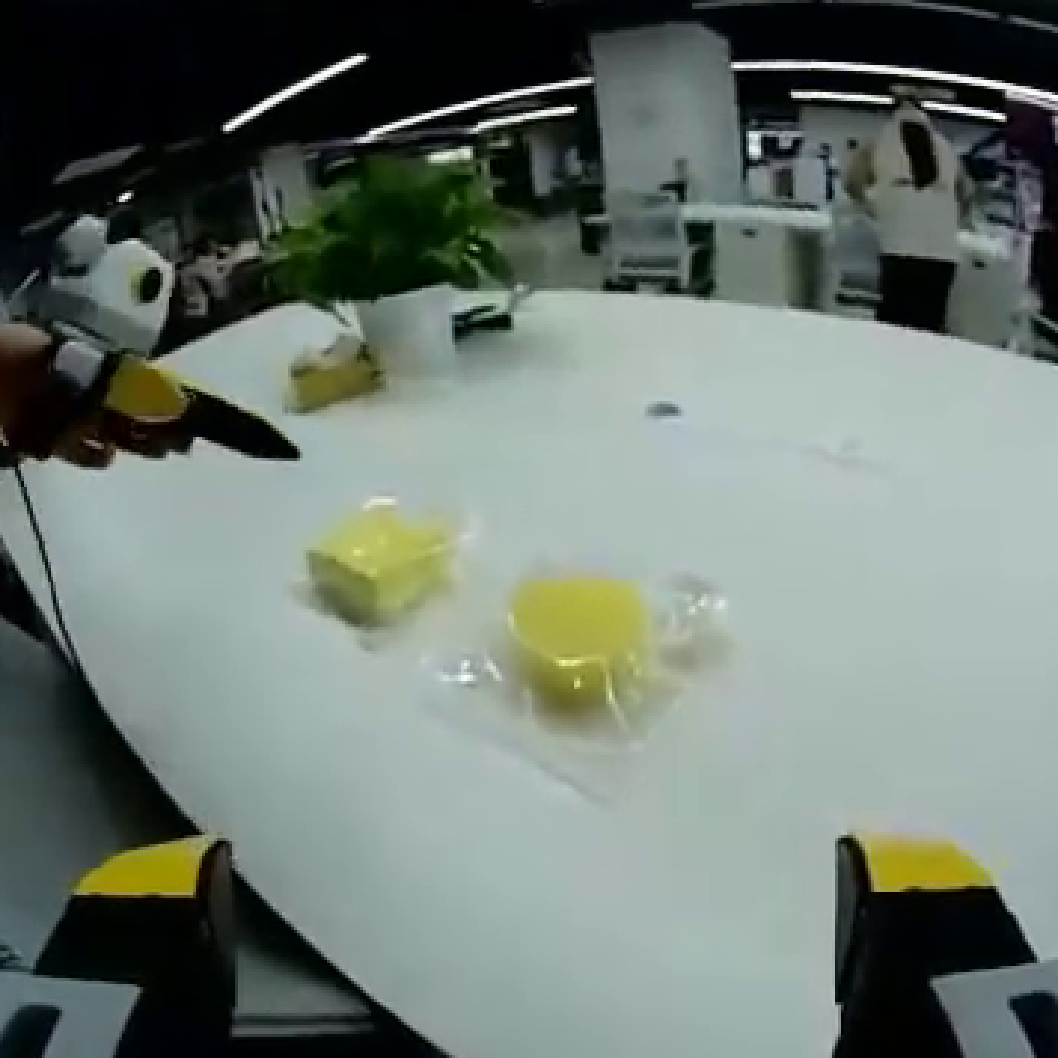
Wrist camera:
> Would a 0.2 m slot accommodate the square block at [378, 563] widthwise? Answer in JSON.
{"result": true}
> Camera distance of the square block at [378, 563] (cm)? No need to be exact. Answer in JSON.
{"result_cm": 42}
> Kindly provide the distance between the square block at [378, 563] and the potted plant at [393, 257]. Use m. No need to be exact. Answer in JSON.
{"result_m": 0.57}
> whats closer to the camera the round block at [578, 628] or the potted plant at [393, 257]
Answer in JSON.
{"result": "round block"}
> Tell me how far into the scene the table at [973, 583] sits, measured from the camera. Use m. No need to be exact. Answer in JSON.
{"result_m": 0.37}
